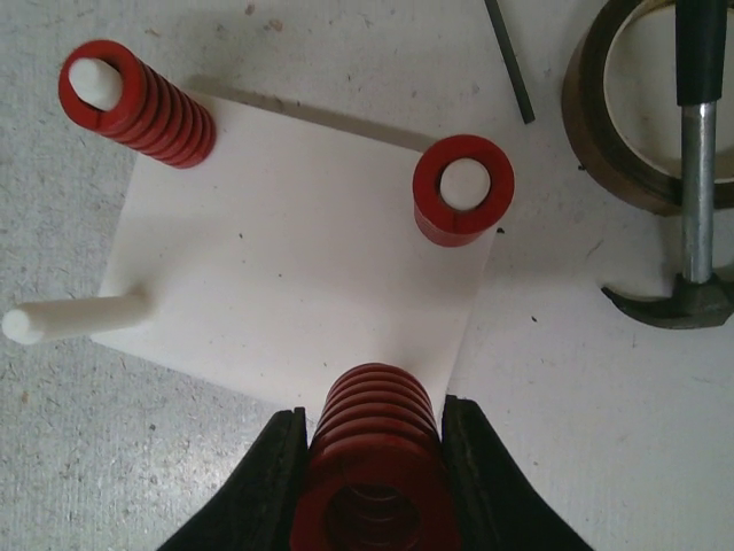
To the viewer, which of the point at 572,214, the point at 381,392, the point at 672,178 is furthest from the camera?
the point at 572,214

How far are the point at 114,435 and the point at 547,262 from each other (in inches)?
8.60

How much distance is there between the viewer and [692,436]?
186 millimetres

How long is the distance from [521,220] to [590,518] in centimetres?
13.1

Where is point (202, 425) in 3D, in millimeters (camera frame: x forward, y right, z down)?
(209, -76, 72)

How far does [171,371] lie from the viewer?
8.32 inches

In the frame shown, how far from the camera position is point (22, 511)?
0.220m

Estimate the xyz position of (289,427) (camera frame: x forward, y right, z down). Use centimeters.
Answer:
(8.0, -1.3, 2.8)

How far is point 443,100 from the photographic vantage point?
196 millimetres

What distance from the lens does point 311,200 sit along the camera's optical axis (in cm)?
19.2

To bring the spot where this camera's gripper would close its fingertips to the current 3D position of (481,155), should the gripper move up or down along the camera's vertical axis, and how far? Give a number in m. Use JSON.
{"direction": "up", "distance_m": 0.067}

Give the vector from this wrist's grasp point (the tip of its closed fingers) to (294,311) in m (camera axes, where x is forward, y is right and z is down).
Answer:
(0.095, -0.031, -0.017)

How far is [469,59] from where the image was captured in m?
0.195

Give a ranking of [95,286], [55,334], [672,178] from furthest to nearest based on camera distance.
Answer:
[95,286]
[672,178]
[55,334]

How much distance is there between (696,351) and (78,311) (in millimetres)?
244

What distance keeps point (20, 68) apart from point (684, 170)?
297mm

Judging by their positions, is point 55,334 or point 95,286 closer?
point 55,334

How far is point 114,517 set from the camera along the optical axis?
0.704ft

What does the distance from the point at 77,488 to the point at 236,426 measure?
89mm

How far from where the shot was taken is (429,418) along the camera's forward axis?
99 millimetres

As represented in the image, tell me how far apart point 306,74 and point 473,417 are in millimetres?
174

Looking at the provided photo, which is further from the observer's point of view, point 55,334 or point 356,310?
point 356,310

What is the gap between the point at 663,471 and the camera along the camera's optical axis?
7.35 inches

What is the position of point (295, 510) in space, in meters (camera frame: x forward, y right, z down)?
(0.082, -0.013, 0.044)

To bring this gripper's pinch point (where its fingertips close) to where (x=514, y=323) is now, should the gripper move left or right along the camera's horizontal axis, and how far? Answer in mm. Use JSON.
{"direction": "right", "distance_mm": 64}

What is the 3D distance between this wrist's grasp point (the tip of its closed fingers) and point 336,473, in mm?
15

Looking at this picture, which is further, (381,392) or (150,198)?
(150,198)
